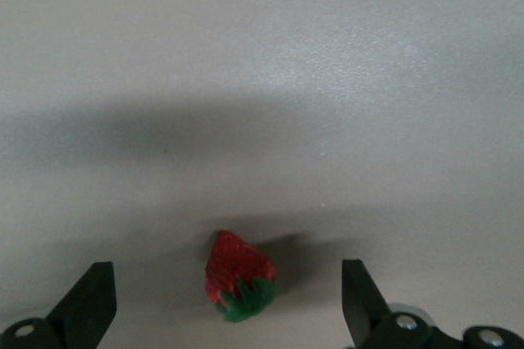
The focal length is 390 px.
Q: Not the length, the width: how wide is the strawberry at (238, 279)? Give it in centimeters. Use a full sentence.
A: The strawberry at (238, 279) has a width of 3.3 centimeters.
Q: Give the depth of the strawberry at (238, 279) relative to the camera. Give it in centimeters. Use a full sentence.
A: The z-distance from the camera to the strawberry at (238, 279) is 16.7 centimeters.
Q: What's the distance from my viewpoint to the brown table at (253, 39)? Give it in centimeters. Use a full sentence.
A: In this image, the depth of the brown table at (253, 39) is roughly 18.3 centimeters.
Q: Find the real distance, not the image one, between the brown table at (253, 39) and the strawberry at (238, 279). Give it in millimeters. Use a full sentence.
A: The Euclidean distance from the brown table at (253, 39) to the strawberry at (238, 279) measures 109 millimeters.
